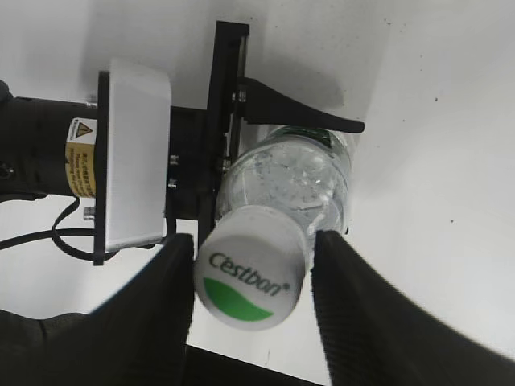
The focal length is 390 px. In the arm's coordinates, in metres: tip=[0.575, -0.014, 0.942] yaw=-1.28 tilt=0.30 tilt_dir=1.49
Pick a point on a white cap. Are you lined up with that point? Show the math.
White cap: at (251, 265)
Going straight down, the gripper lands at: (255, 261)
Gap right in the picture: about 0.003 m
Gap up in the picture: about 0.007 m
Picture right, in the arm's axes = (cos(yaw), sin(yaw)) = (cos(-1.28), sin(-1.28)) = (0.287, -0.958)
Picture up, in the arm's axes = (-sin(yaw), cos(yaw)) = (0.958, 0.287)
Move = gap right * picture right + gap up * picture up = 0.003 * (0.287, -0.958) + 0.007 * (0.958, 0.287) = (0.008, -0.001) m
Goal = tip + move = (0.575, -0.014) + (0.008, -0.001) = (0.583, -0.015) m
Length of the move = sqrt(0.008^2 + (-0.001)^2) = 0.008 m
Lined up (within 0.02 m)? 0.008 < 0.02, so yes
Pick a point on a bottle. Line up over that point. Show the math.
Bottle: at (283, 193)
Going straight down, the gripper lands at: (255, 261)
Gap right in the picture: about 0.002 m
Gap up in the picture: about 0.011 m
Picture right, in the arm's axes = (cos(yaw), sin(yaw)) = (cos(-1.28), sin(-1.28)) = (0.287, -0.958)
Picture up, in the arm's axes = (-sin(yaw), cos(yaw)) = (0.958, 0.287)
Move = gap right * picture right + gap up * picture up = 0.002 * (0.287, -0.958) + 0.011 * (0.958, 0.287) = (0.011, 0.001) m
Goal = tip + move = (0.575, -0.014) + (0.011, 0.001) = (0.586, -0.013) m
Length of the move = sqrt(0.011^2 + 0.001^2) = 0.011 m
Lined up to begin with (within 0.02 m)? 0.011 < 0.02, so yes
